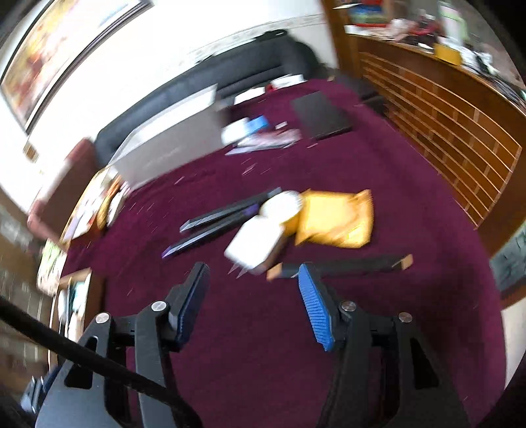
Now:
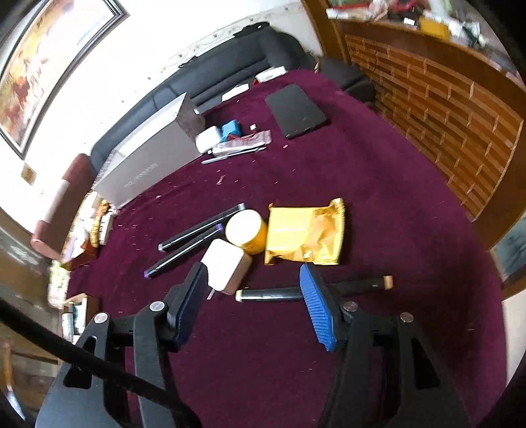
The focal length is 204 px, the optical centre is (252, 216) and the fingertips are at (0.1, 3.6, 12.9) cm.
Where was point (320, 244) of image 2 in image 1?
[350, 227]
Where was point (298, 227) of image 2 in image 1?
[330, 212]
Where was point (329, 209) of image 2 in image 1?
[359, 198]
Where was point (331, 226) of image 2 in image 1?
[361, 212]
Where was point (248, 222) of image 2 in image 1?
[286, 203]
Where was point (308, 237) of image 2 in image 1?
[339, 221]
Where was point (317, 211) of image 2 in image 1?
[348, 199]
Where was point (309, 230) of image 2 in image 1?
[341, 215]
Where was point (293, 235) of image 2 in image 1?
[325, 218]
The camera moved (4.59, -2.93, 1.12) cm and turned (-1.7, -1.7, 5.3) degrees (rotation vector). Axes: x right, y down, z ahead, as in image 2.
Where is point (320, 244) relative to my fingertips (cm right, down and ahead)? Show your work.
In image 1: (350, 227)
Lens distortion: too large to triangulate
Depth by eye ≈ 17.5 cm
Right of the camera ≈ 6.1 cm
Down from the camera ≈ 2.5 cm
Offset = (right, down, depth) − fingertips = (6.1, 2.5, 17.5) − (0.1, 3.6, 12.9) = (6.0, -1.1, 4.6) cm
Between the fingers? no
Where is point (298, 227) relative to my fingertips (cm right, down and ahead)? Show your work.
In image 1: (330, 212)
Lens distortion: too large to triangulate
Depth by eye ≈ 18.3 cm
Right of the camera = (x − centre x) × depth / focal length = (298 − 252) × 18.3 / 204 = 4.1 cm
Down from the camera = (y − centre y) × depth / focal length = (227 − 216) × 18.3 / 204 = 1.0 cm
Offset = (right, down, depth) − fingertips = (4.1, 1.0, 18.3) − (0.1, 3.6, 12.9) = (4.0, -2.6, 5.4) cm
Between the fingers? no
